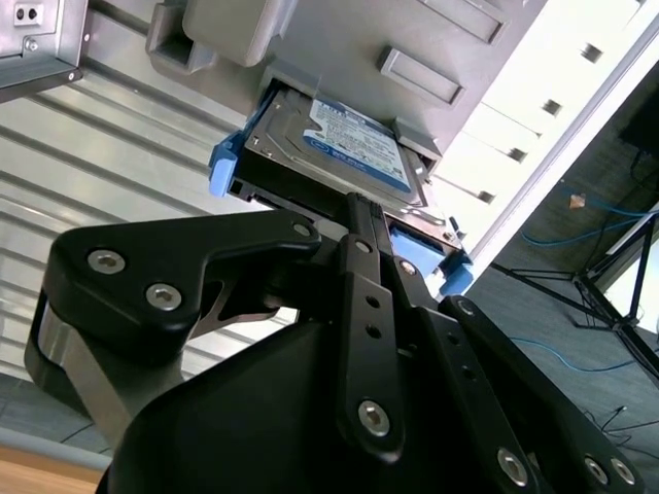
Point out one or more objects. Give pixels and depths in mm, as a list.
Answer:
- disk [340, 144]: 204 mm

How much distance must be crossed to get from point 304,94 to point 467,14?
113mm

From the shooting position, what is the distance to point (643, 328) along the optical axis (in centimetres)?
129.9

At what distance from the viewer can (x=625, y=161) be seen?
1135 millimetres

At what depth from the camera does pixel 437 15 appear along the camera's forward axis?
0.839 feet

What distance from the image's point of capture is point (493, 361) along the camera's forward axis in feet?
0.329

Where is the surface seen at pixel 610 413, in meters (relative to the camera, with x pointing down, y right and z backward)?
(0.709, 1.184, -1.693)

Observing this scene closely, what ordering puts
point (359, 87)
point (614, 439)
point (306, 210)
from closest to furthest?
point (306, 210), point (359, 87), point (614, 439)

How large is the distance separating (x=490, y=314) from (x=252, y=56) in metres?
1.457

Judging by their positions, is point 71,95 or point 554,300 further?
point 554,300

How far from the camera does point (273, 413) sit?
6.4 cm

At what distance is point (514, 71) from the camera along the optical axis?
0.280 metres

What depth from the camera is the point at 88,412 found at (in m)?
0.074

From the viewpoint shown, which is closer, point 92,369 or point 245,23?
point 92,369

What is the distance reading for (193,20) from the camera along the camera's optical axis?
0.141 meters

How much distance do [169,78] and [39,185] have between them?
0.505 ft

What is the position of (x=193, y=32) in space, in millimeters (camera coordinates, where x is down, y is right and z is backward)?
(-75, -48, -144)

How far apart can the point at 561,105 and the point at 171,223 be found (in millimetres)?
303
